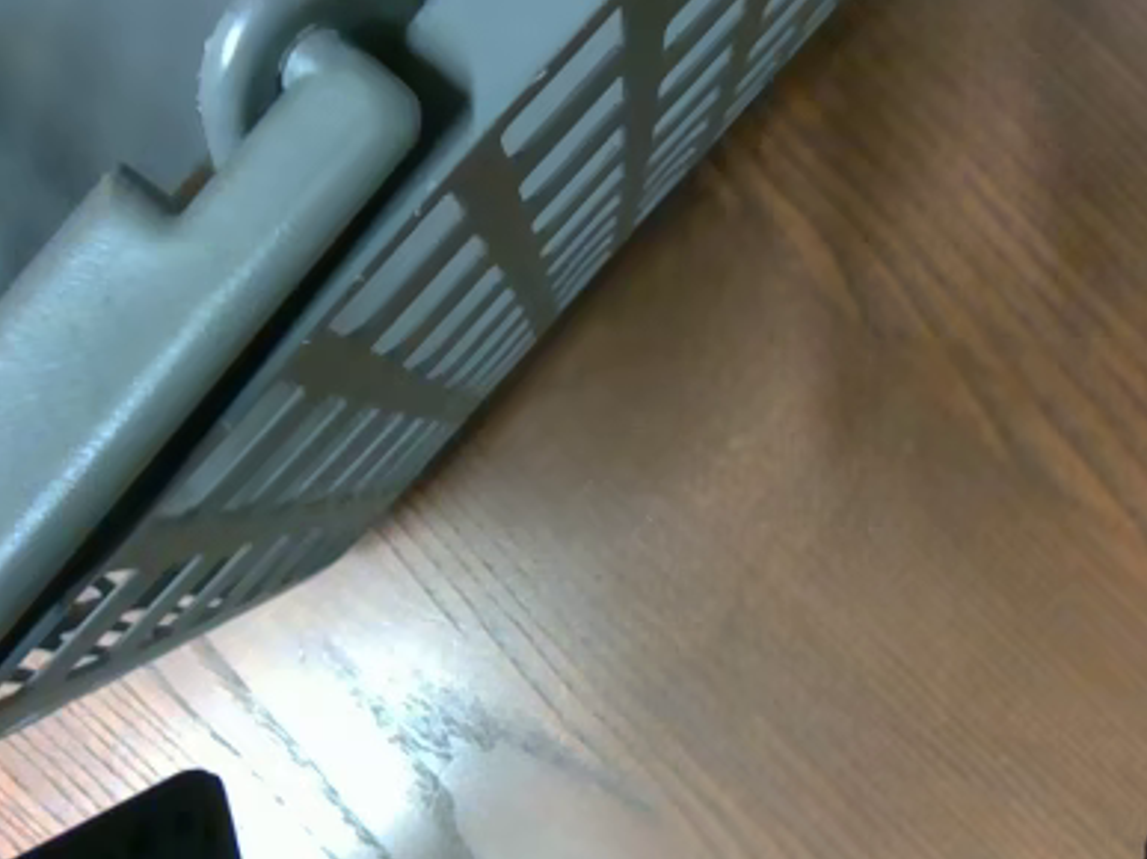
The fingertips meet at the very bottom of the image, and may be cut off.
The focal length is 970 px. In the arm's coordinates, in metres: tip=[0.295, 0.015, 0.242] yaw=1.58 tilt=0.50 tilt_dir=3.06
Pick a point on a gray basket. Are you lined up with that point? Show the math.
Gray basket: pixel (371, 265)
Where the gripper would land: (645, 619)
Gap right in the image ≈ -0.040 m
Gap up in the image ≈ 0.065 m
Image right, in the arm's axes = (cos(yaw), sin(yaw)) = (cos(1.58), sin(1.58)) = (-0.009, 1.000)
Image up, in the arm's axes = (-sin(yaw), cos(yaw)) = (-1.000, -0.009)
Move = gap right × image right + gap up × image up = -0.040 × (-0.009, 1.000) + 0.065 × (-1.000, -0.009) = (-0.065, -0.041) m
Goal = tip + move = (0.295, 0.015) + (-0.065, -0.041) = (0.230, -0.026) m
Distance to move = √((-0.065)² + (-0.041)²) = 0.077 m
Lined up (within 0.02 m)? 0.077 ≥ 0.02, so no
